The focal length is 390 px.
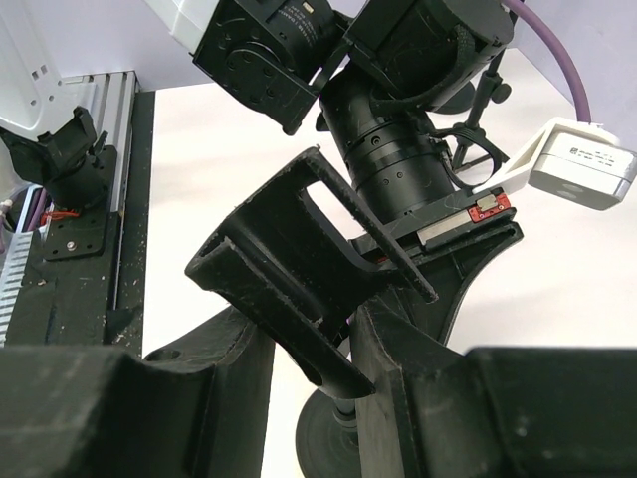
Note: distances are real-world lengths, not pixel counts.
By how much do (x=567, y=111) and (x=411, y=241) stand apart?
0.61m

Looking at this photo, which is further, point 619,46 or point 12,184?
point 619,46

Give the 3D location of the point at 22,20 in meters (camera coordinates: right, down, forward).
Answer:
(-0.253, -0.186, 0.330)

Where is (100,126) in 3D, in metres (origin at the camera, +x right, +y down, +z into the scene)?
(-0.351, -0.178, 0.617)

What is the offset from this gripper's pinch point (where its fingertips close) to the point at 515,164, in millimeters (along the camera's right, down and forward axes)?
(103, -56, 50)

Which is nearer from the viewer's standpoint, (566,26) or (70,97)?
(70,97)

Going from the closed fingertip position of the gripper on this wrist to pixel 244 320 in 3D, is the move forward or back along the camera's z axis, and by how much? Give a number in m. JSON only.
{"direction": "back", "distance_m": 0.050}

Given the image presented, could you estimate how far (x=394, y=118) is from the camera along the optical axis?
0.749 feet

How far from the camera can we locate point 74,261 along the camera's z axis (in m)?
0.47

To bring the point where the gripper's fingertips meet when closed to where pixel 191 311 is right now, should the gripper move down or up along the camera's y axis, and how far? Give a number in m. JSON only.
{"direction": "down", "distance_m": 0.063}

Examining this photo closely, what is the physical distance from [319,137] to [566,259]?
0.38 meters

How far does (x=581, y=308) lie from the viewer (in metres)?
0.44

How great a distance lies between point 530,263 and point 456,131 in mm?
188

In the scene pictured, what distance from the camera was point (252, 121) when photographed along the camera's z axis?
24.79 inches

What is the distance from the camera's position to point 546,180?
0.646ft

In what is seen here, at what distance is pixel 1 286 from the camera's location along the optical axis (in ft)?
1.48

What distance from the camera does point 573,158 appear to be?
0.623ft

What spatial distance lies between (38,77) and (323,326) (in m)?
0.41

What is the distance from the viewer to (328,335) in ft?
0.37

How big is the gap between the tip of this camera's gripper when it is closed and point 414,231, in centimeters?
8.3

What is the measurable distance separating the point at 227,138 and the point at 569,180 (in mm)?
510

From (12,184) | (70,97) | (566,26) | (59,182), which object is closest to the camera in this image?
(70,97)

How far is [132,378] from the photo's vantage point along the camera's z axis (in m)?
0.03

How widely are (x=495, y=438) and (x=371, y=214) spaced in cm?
7.1

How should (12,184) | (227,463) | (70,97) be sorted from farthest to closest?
(12,184) → (70,97) → (227,463)

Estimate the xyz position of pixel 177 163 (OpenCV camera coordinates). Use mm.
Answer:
(-210, -110, 572)
